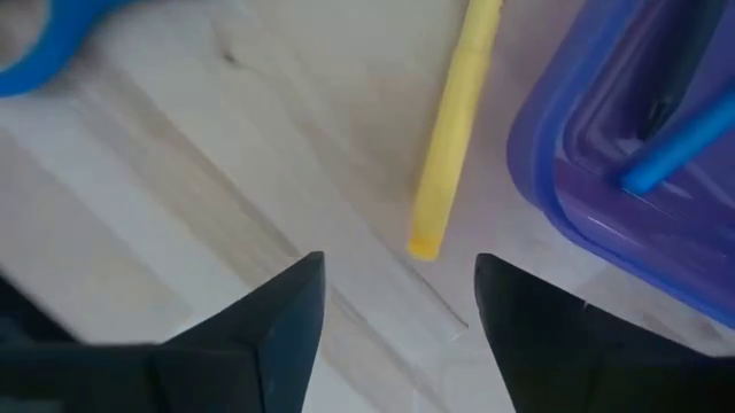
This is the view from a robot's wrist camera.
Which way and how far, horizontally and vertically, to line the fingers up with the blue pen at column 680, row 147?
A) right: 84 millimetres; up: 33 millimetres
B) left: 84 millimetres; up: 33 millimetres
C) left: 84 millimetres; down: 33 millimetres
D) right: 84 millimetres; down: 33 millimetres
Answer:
A) right: 84 millimetres; up: 33 millimetres
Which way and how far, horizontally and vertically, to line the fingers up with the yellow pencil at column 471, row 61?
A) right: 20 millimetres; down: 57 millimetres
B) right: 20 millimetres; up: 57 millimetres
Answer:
B) right: 20 millimetres; up: 57 millimetres
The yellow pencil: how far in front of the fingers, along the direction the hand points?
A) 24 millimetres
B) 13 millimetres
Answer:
A) 24 millimetres
